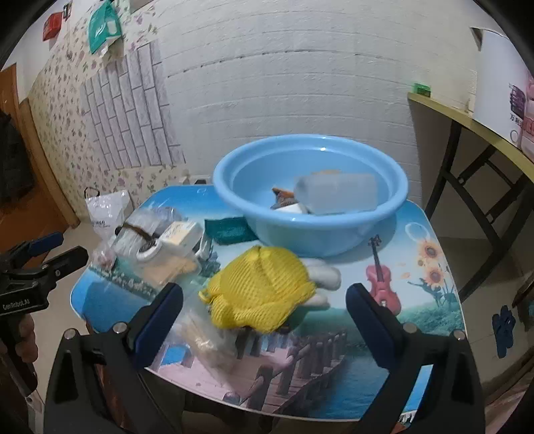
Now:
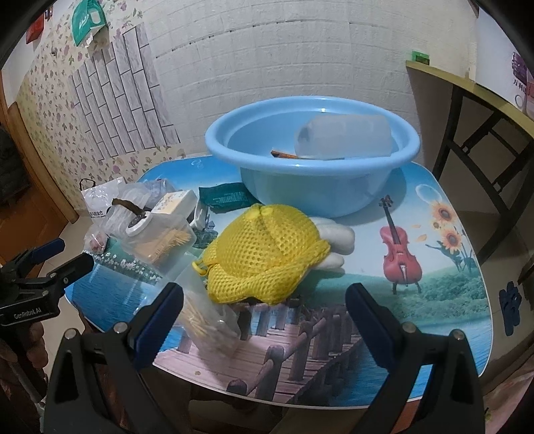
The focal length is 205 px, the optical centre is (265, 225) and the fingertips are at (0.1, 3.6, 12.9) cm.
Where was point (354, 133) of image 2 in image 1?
[345, 191]
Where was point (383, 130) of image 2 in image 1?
[371, 187]
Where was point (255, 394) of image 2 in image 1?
[247, 404]
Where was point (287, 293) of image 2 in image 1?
[277, 325]
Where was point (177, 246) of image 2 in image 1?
[183, 274]
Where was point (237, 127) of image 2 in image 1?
[243, 165]
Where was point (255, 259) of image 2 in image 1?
[252, 296]
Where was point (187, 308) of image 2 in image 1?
[191, 329]
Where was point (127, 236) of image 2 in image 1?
[137, 260]
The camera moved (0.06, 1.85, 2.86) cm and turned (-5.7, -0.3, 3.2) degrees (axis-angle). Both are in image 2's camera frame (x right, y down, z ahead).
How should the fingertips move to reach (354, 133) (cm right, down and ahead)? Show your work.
Same point in image 1: (345, 191)
Lens distortion: too large to triangulate
Estimated depth ~ 12.3 cm
Right of the camera ~ 6.2 cm
Down from the camera ~ -6.4 cm
Offset = (right, down, depth) - fingertips = (6.2, -6.4, 12.3) - (0.1, 3.6, 12.9) = (6.1, -10.0, -0.6) cm
Would the fingertips close on that exact spot? no
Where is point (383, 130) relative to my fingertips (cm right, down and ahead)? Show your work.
Same point in image 1: (371, 187)
Lens distortion: too large to triangulate
Estimated depth ~ 11.8 cm
Right of the camera ~ 8.5 cm
Down from the camera ~ -6.8 cm
Offset = (right, down, depth) - fingertips = (8.5, -6.8, 11.8) - (0.1, 3.6, 12.9) = (8.4, -10.4, -1.1) cm
Would the fingertips close on that exact spot? no
